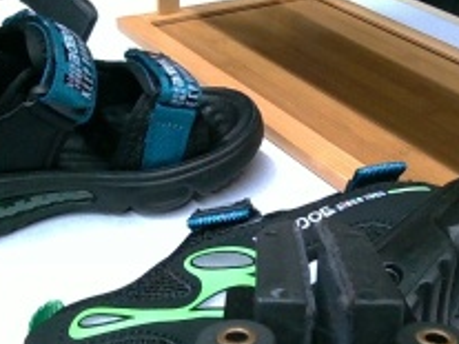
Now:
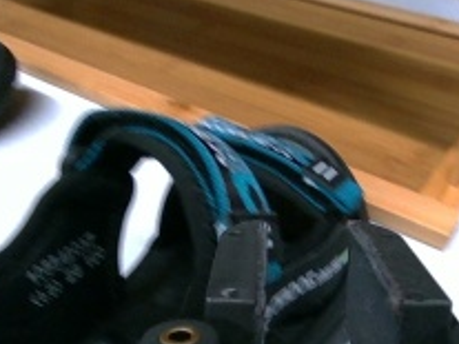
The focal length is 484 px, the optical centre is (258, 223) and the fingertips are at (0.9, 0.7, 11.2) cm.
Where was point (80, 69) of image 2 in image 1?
[310, 138]
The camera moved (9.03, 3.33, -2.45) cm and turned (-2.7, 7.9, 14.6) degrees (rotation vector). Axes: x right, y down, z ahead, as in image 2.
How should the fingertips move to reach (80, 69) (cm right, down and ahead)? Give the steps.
Same point in image 1: (310, 138)
Lens distortion: small
With the camera's turn undone = (310, 138) rotated by (2.7, -7.9, -14.6) degrees = (218, 113)
Disparity in x = 218 - 80 = 138 px
Pixels from centre = 218 - 258 = -40 px
Depth = (focal length × move right - pixels from centre × move ahead) / disparity = (484 × 9.03 - (-40) × (-2.45)) / 138 = (4370.52 - 98) / 138 = 4272.52 / 138 = 31.0 cm
Right of the camera = (x - centre x) × depth / focal length = (80 - 258) × 31.0 / 484 = -11.4 cm
Down from the camera = (y - centre y) × depth / focal length = (69 - 223) × 31.0 / 484 = -9.9 cm
From the fingertips = (right, down, depth) - fingertips = (-11.4, -9.9, 31.0) - (0.9, 0.7, 11.2) = (-12.3, -10.6, 19.8) cm
Between the fingers? no
